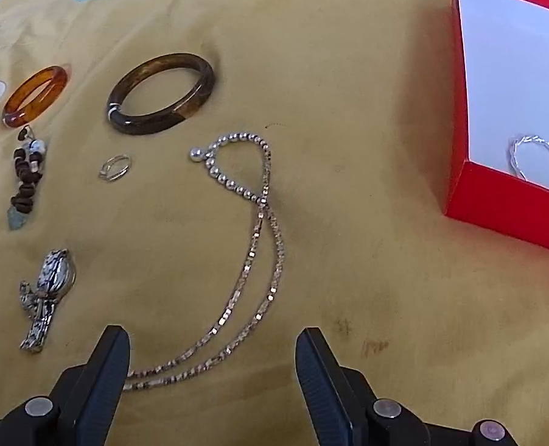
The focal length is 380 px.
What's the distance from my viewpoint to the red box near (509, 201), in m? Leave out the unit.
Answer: 0.128
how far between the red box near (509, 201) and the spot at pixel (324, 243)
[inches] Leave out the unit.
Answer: 3.2
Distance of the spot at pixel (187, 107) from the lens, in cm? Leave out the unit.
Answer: 21.5
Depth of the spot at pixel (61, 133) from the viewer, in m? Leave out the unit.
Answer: 0.235
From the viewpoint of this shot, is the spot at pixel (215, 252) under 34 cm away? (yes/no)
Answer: Yes.
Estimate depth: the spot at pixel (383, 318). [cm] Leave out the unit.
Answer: 13.5
